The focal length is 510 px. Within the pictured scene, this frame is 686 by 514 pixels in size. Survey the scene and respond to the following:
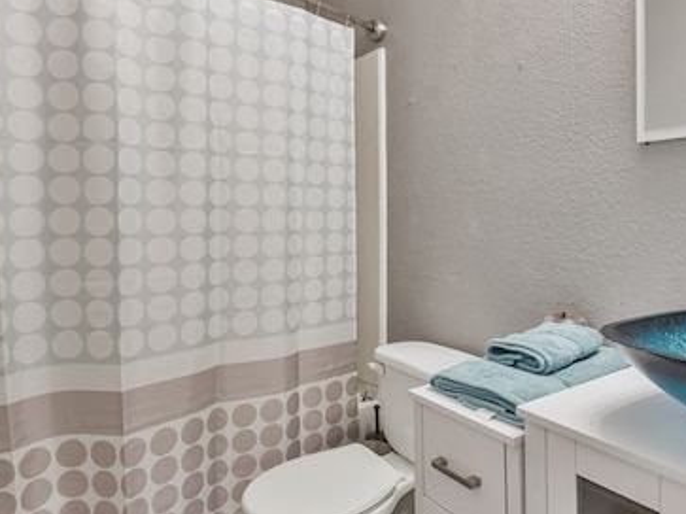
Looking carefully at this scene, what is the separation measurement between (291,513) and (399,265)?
36.7 inches

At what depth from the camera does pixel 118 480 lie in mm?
1639

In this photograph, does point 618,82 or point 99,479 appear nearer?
point 618,82

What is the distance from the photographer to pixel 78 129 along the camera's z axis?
156 cm

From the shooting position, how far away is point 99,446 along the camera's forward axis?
1.64m

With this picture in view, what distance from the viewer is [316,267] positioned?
6.30 ft

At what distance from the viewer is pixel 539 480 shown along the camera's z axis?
846 millimetres

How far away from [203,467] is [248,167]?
3.18 ft

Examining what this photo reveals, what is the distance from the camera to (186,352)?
5.63ft

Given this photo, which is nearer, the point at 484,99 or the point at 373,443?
the point at 484,99

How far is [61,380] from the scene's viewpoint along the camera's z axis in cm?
163

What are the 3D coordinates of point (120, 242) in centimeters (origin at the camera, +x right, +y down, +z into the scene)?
(-60, -5, 158)

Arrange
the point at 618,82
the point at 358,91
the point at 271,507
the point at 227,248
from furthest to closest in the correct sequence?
the point at 358,91
the point at 227,248
the point at 271,507
the point at 618,82

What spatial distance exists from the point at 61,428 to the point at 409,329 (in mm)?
1099

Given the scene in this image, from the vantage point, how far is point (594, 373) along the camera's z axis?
100 cm

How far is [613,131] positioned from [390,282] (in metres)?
1.11

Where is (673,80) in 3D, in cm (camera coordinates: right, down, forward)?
(75, -40, 101)

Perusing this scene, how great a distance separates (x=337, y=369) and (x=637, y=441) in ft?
4.49

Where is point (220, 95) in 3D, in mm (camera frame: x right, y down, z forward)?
(-375, -524, 1700)

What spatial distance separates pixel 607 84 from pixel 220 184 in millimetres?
1202

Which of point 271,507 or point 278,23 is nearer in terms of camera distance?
point 271,507

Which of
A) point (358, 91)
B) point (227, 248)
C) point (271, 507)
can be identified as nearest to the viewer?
point (271, 507)

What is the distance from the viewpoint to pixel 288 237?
185cm
